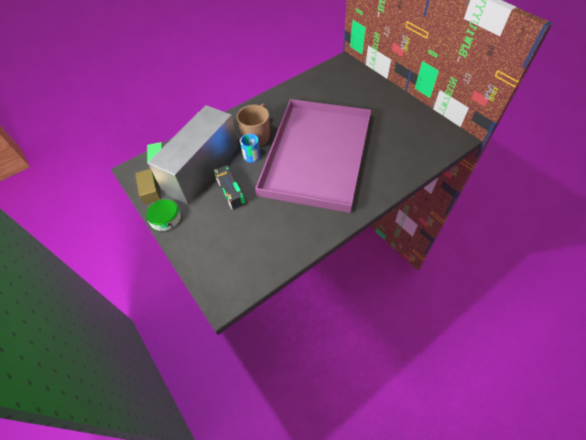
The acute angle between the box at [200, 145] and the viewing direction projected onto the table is 33 degrees.
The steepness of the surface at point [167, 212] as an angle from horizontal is 0 degrees.
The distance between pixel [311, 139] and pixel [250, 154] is 203 mm.
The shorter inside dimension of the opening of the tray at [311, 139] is 258 mm.
